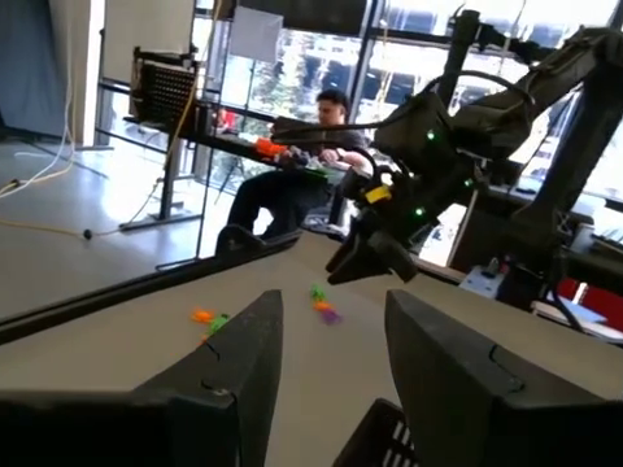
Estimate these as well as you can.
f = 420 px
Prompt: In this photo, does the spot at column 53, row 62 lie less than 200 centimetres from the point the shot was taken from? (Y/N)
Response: N.

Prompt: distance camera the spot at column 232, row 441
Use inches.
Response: The depth of the spot at column 232, row 441 is 2.3 inches.

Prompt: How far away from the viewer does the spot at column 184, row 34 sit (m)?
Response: The distance from the camera to the spot at column 184, row 34 is 3.575 metres.

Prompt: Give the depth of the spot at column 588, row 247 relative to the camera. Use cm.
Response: Relative to the camera, the spot at column 588, row 247 sits at a depth of 101.3 centimetres.

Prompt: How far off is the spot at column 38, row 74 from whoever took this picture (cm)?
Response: Seen from the camera, the spot at column 38, row 74 lies at a depth of 375.9 centimetres.

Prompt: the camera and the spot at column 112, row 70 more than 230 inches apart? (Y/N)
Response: N.

